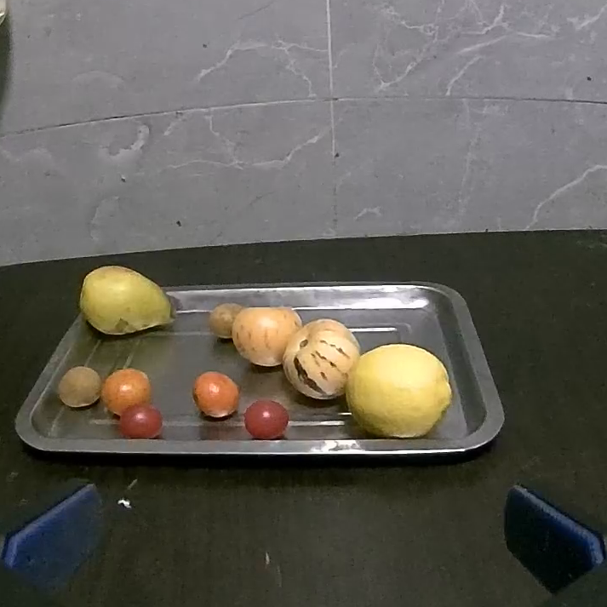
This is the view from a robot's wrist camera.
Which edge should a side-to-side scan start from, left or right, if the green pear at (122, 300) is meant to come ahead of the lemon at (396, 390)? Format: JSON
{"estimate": "left"}

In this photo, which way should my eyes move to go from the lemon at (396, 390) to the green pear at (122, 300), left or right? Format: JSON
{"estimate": "left"}

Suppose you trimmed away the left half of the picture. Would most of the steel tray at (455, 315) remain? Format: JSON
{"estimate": "yes"}

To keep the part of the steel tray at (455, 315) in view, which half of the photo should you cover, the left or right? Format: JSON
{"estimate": "left"}

